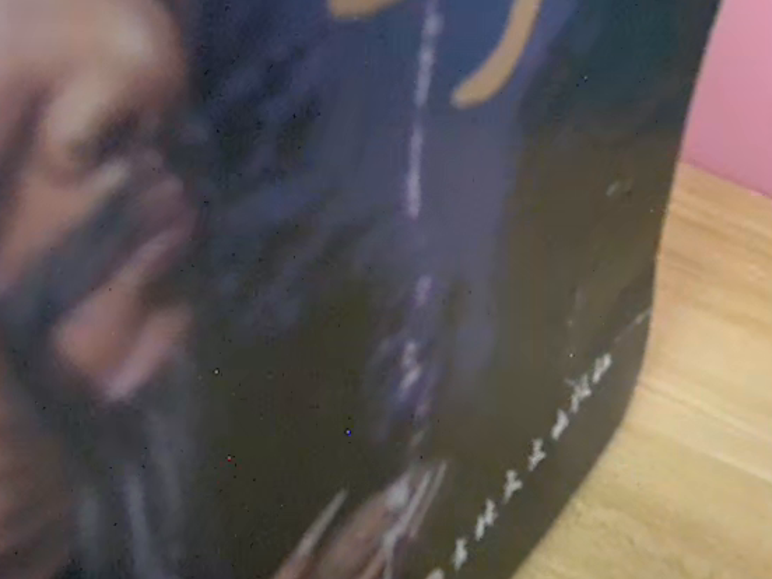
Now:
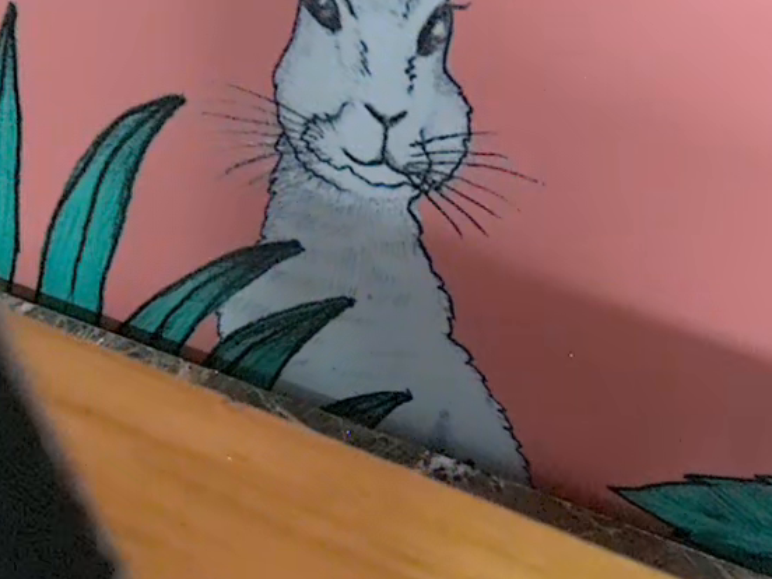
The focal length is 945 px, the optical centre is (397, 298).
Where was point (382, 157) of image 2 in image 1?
hidden
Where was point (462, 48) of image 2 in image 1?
out of view
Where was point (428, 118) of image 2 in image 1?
out of view
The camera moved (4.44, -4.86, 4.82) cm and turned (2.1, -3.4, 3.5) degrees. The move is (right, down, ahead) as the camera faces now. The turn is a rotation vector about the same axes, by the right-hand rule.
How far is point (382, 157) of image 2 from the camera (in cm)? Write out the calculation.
Match in image 1: hidden, so can't triangulate
Depth ≈ 30.7 cm
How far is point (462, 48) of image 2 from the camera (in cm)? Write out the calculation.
Match in image 1: out of view, so can't triangulate
Depth ≈ 27.0 cm
